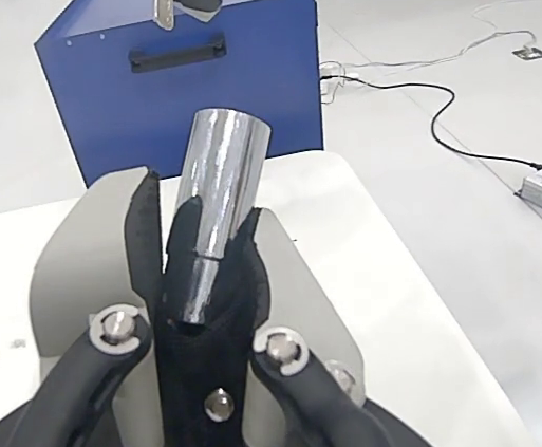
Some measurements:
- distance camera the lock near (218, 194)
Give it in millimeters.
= 119
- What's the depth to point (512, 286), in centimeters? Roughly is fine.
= 131
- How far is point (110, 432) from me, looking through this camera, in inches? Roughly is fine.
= 3
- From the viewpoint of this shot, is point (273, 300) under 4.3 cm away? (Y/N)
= N
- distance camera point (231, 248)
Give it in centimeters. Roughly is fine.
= 11
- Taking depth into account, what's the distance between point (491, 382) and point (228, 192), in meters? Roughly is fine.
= 0.39
